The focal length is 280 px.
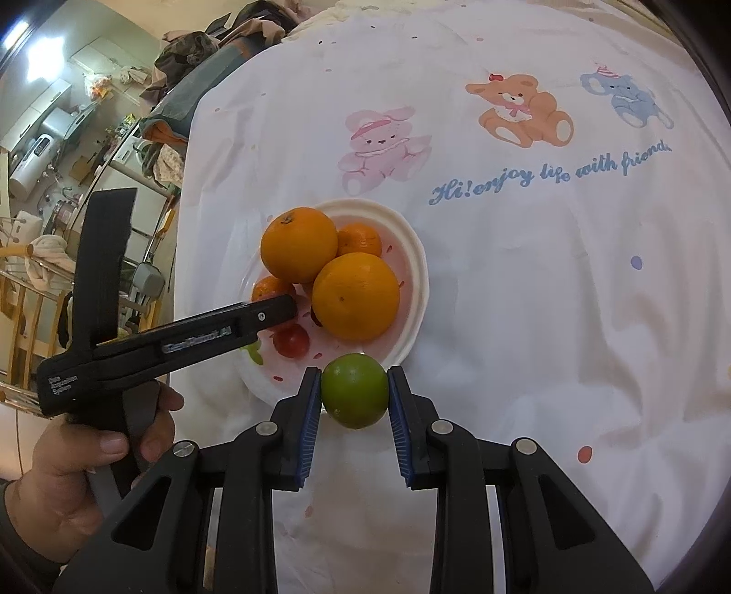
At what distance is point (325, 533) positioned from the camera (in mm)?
166

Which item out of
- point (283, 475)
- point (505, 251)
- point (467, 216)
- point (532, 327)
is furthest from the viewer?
point (467, 216)

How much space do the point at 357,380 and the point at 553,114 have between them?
0.31 meters

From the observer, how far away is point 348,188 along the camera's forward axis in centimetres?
28.5

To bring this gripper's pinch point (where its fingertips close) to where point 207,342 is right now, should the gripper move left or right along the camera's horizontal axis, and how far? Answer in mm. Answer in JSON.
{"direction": "left", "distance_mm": 72}

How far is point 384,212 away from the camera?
233 millimetres

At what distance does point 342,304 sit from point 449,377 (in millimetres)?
87

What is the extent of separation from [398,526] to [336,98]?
509 millimetres

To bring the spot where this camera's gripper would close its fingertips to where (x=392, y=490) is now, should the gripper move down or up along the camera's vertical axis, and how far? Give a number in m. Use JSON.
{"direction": "down", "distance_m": 0.094}

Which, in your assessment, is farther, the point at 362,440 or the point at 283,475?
the point at 362,440

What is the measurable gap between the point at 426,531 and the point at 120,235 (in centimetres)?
24.9

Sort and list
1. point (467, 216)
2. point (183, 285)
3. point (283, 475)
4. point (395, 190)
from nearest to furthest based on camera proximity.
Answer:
point (283, 475), point (467, 216), point (395, 190), point (183, 285)

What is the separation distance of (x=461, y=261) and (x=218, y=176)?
396mm

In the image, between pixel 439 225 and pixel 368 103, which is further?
pixel 368 103

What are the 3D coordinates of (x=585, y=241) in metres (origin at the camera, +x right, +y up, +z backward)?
(0.168, 0.045, -0.151)

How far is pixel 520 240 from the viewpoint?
0.583 feet

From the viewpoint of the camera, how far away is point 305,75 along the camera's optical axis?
416 mm

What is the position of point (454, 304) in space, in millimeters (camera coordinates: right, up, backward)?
(71, -1, -191)

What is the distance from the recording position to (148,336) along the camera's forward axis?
9.9 centimetres

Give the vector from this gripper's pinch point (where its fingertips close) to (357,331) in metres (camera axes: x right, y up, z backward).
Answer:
(0.000, 0.017, -0.067)

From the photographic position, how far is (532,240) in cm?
17.3

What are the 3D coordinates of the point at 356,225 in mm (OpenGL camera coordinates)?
(1, 66, -231)

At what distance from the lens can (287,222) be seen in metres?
0.20

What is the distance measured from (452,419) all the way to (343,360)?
3.96 inches

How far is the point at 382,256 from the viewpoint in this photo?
0.23 meters

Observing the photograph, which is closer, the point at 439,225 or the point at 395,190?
the point at 439,225

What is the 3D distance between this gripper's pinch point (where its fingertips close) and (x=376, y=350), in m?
0.08
